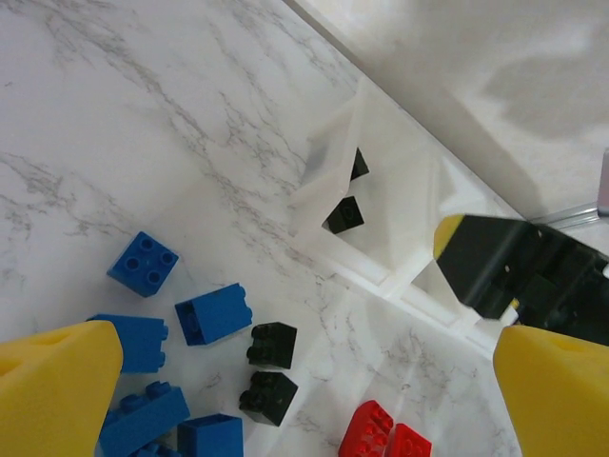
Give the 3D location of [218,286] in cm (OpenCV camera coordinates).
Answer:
(-6.7, 4.7, 29.4)

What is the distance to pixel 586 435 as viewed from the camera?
69 mm

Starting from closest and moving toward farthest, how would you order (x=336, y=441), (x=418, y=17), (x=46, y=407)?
(x=46, y=407) < (x=336, y=441) < (x=418, y=17)

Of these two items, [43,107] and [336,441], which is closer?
[43,107]

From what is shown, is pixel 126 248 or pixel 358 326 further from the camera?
pixel 358 326

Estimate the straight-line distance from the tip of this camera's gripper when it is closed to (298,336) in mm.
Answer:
243

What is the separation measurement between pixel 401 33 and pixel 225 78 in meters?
0.262

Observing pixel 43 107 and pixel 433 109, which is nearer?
pixel 43 107

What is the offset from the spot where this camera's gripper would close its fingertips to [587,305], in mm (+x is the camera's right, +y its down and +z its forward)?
(146, 11, 95)

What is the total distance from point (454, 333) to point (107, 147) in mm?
397

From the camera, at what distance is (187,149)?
1.018ft

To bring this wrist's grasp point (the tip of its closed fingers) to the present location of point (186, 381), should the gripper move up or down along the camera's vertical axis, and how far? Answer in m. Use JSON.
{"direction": "down", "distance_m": 0.078}

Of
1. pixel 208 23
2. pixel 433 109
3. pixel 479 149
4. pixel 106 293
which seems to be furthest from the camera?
pixel 479 149

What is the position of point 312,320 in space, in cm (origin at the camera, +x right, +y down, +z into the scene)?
(0.9, 8.6, 34.4)

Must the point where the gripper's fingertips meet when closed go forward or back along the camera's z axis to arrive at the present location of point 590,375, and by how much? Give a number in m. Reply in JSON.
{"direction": "back", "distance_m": 0.026}

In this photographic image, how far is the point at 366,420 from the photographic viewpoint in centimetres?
32.8

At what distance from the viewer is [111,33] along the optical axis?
0.967 feet

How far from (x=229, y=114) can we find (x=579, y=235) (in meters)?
0.773

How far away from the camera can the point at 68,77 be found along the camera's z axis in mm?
264

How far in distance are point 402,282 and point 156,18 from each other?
0.331 meters

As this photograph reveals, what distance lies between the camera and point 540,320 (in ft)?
0.624

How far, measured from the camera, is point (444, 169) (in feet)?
1.444

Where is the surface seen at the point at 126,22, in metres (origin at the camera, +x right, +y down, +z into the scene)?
(-0.147, -0.169, 0.306)

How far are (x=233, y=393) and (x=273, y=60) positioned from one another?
335 millimetres

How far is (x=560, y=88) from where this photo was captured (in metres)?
0.509

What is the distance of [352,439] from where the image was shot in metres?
0.321

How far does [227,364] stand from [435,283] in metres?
0.285
